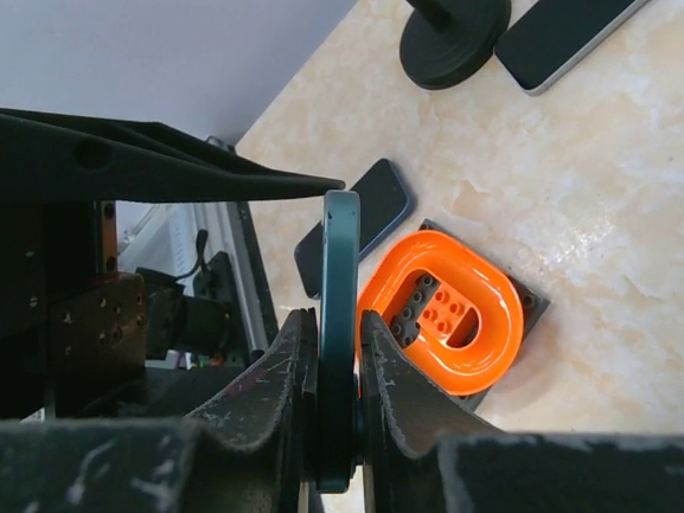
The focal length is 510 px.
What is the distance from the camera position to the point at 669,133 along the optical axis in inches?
12.55

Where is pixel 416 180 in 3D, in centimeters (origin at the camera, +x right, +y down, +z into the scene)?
(6.7, -6.9, 46.0)

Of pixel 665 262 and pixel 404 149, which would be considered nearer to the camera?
pixel 665 262

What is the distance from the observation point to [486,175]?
0.409 m

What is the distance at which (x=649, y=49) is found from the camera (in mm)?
341

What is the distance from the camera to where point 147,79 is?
2.190 ft

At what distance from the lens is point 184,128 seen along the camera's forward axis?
2.431 ft

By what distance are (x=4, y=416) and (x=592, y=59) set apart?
15.97 inches

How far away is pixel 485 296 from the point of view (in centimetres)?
35.2

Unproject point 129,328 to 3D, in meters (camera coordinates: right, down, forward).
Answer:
(-0.080, 0.027, 0.196)

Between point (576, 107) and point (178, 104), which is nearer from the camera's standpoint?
point (576, 107)

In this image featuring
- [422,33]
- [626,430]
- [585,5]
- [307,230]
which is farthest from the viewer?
[307,230]

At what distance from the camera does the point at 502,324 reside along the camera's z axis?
0.337 m

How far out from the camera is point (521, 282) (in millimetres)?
365

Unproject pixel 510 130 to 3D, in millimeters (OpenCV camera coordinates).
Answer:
(134, -100, 403)

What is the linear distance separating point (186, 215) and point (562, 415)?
0.585 m

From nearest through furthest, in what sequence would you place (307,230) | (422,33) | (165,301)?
(422,33) < (165,301) < (307,230)

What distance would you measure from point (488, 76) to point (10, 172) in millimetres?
398

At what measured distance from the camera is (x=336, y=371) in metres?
0.107

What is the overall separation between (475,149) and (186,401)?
323 mm

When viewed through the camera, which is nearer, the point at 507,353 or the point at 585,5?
the point at 507,353

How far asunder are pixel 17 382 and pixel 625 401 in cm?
30.7
